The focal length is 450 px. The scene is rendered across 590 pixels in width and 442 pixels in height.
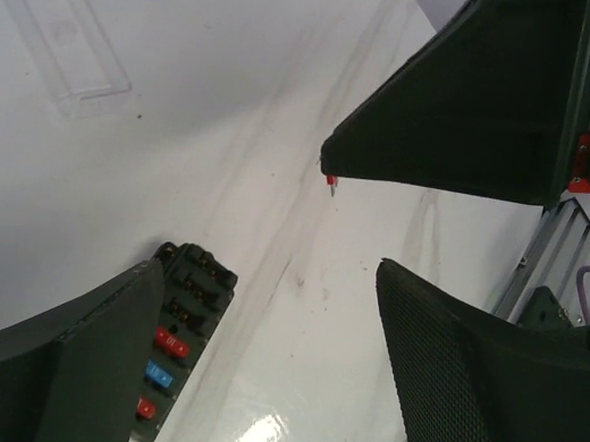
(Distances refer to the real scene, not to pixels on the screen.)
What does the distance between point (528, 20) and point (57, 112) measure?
23.3 centimetres

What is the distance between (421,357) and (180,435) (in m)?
0.170

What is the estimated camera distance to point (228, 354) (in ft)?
0.850

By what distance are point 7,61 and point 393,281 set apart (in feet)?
0.793

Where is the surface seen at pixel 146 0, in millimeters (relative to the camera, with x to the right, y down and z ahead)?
(-107, -160, 311)

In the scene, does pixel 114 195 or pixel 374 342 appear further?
pixel 374 342

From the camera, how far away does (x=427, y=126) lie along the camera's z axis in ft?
0.492

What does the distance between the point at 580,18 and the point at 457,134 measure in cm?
4.3

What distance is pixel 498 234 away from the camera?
0.490 metres

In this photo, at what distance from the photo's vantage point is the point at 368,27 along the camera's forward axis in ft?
1.568

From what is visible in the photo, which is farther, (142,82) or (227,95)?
(227,95)

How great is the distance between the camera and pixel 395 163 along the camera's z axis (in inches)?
6.28

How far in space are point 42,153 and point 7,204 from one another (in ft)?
0.114

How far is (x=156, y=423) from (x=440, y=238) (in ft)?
1.013

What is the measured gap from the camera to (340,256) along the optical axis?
0.338 meters

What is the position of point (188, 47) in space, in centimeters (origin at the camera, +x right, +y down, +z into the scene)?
(-7.8, -12.8, 32.0)

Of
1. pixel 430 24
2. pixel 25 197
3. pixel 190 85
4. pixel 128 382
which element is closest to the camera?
pixel 128 382

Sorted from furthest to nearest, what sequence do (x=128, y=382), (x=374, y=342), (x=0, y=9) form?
(x=374, y=342) > (x=0, y=9) > (x=128, y=382)

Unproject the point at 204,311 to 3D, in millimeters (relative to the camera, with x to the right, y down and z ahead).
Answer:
(-47, 47, 229)

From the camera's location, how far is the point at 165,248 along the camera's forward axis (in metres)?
0.245

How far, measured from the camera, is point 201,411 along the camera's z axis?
0.784ft

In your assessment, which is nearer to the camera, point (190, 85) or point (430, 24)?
point (190, 85)

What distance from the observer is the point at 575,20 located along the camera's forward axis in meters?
0.119
